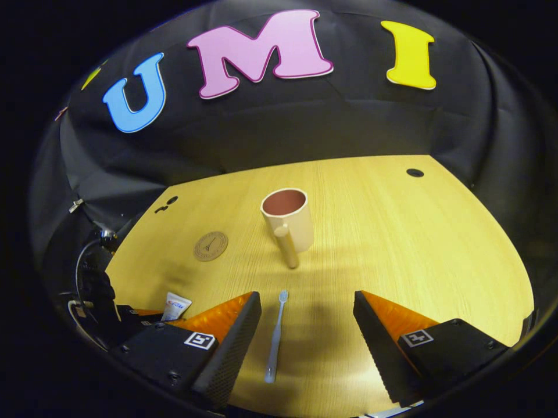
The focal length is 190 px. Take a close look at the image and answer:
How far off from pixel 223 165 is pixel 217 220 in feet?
0.914

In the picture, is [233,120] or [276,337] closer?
[276,337]

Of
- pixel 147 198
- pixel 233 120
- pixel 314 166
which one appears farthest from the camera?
pixel 147 198

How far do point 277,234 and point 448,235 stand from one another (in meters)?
0.322

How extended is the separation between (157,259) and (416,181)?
736mm

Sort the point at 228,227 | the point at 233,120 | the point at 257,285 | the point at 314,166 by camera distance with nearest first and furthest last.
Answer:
1. the point at 257,285
2. the point at 228,227
3. the point at 233,120
4. the point at 314,166

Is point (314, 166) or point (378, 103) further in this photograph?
point (314, 166)

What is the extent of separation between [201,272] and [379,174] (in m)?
0.525

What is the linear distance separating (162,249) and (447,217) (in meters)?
0.709

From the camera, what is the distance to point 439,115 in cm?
34.8

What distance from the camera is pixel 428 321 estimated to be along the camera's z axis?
0.205 feet

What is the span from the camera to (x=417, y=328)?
2.42 inches

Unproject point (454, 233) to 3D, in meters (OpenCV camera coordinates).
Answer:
(0.339, 0.051, 0.240)

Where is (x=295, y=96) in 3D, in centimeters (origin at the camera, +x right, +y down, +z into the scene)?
(3.2, -34.4, 41.4)

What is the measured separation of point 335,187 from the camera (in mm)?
459

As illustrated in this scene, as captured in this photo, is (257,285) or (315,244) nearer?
(257,285)

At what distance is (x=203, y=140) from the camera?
0.546 meters

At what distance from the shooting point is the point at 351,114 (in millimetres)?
439

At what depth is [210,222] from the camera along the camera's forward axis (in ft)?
1.560

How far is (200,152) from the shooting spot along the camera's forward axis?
1.948 ft

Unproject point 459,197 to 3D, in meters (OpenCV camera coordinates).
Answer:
(0.448, -0.039, 0.304)

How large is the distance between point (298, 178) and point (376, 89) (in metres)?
0.385

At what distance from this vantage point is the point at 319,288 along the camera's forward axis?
254mm
